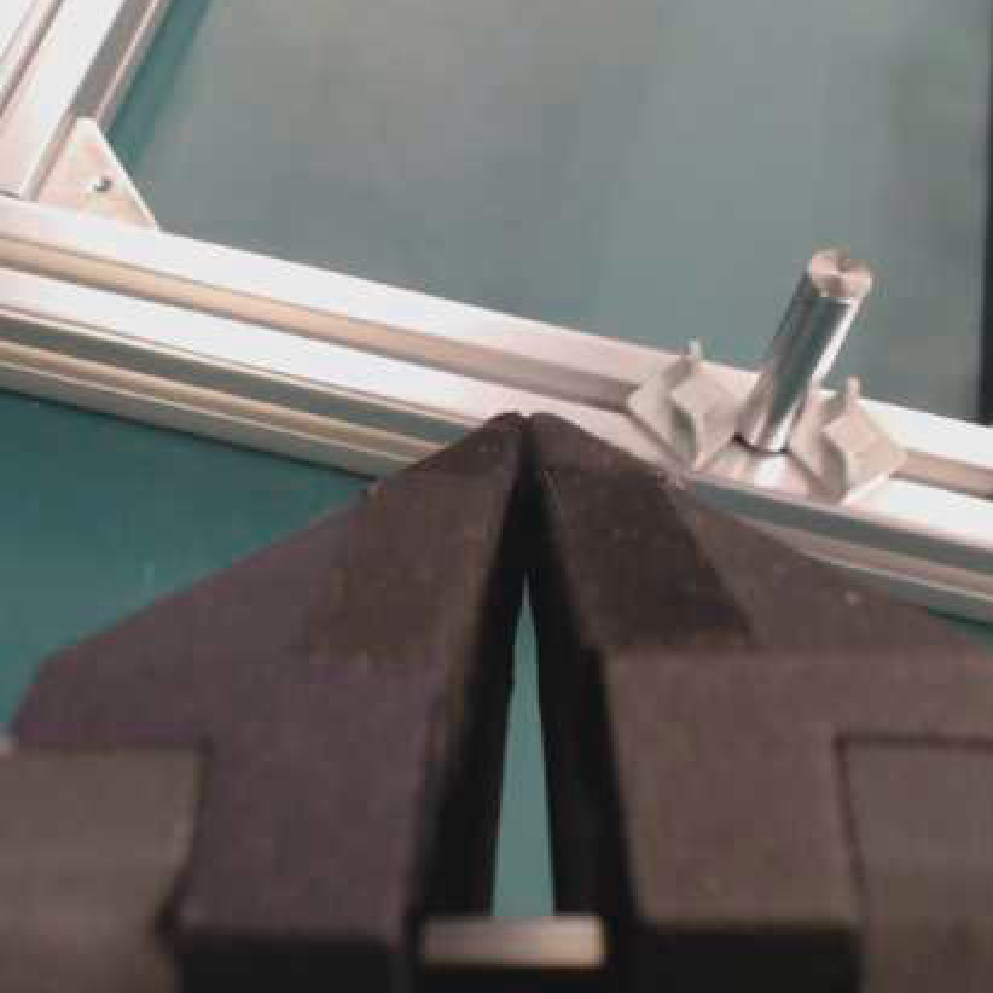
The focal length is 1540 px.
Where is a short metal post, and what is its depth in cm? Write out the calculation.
Location: (832, 286)
Endpoints: (774, 337), (830, 365)
Apparent span = √((830 - 774)² + (365 - 337)²) = 63 px
True span ≈ 1.2 cm
Depth = focal length · true span / apparent span = 1540 · 1.2 / 63 = 29.3 cm
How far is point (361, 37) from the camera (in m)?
0.41
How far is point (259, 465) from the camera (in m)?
0.34
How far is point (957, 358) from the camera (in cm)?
37.4
